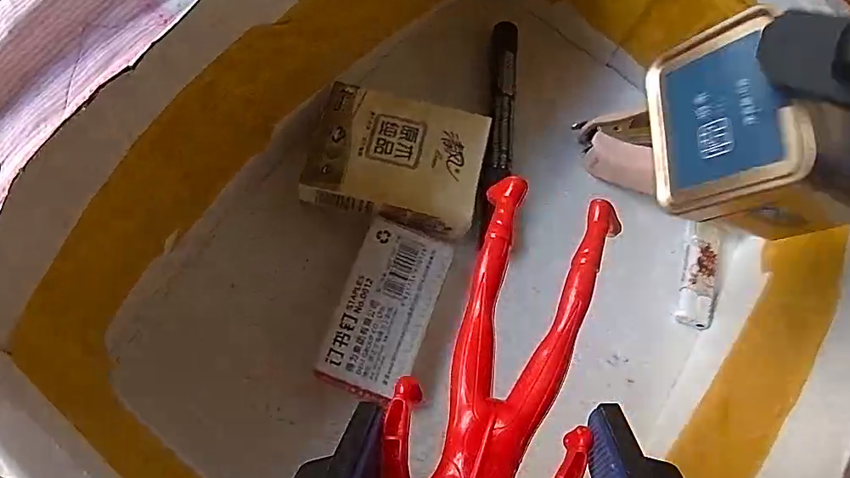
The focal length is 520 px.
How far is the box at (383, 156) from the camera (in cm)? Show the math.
Physical size ~ 7.4 cm
Opposite edges: (312, 140), (478, 179)
Size in pixels = sqrt((478 - 312)**2 + (179 - 140)**2) = 171 px
Distance = focal length * physical size / size in pixels = 520 * 7.4 / 171 = 22.5 cm
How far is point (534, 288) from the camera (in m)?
0.244
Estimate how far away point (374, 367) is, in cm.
20.0
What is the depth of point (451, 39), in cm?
26.5
